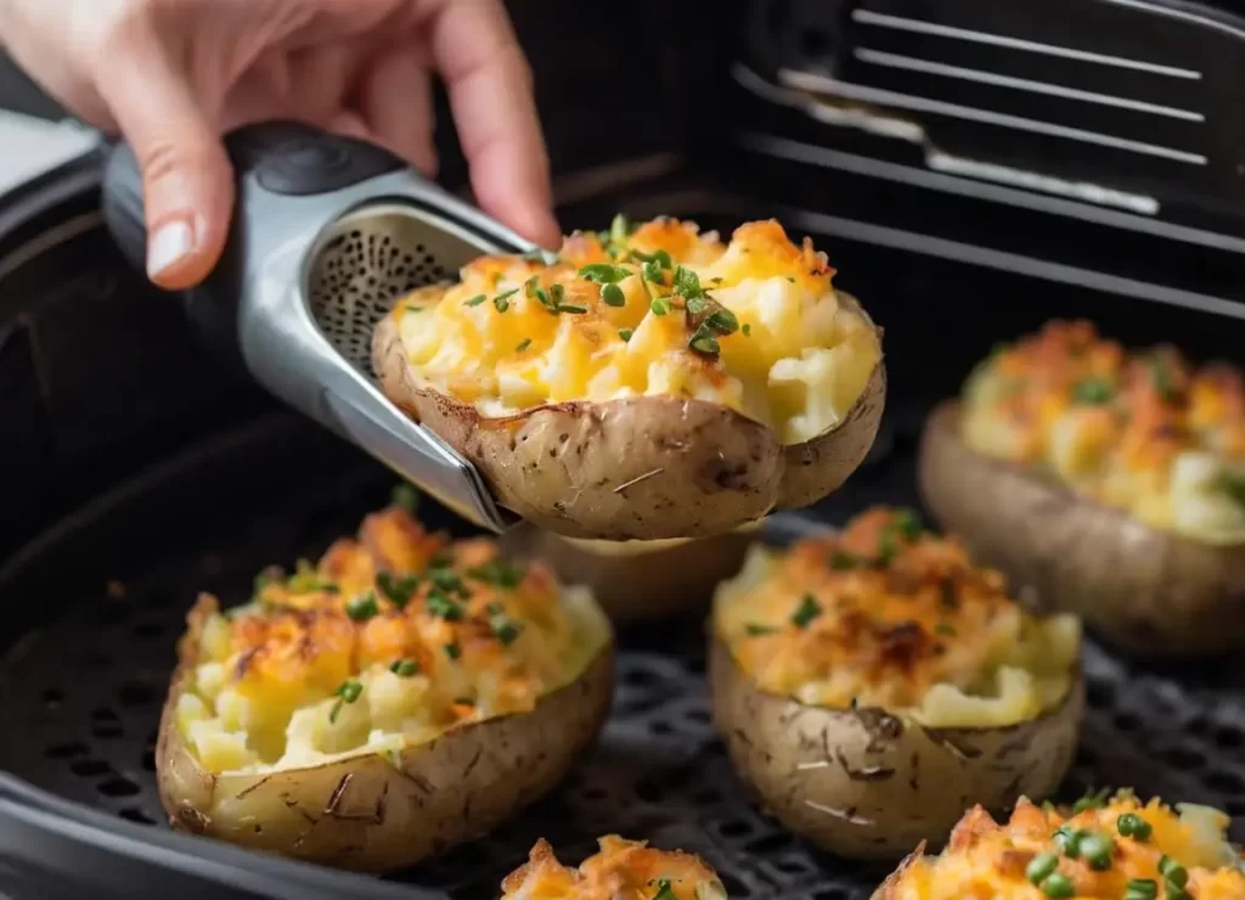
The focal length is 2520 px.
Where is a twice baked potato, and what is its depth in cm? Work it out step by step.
Location: (644, 380)
Edges: (376, 369), (884, 383)
Apparent span = √((884 - 376)² + (383 - 369)²) = 508 px
True span ≈ 10.5 cm
Distance from the camera = focal length × true span / apparent span = 2520 × 10.5 / 508 = 52.1 cm
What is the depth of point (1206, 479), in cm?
67.6
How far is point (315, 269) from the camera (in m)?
0.59
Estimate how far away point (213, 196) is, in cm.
58.6
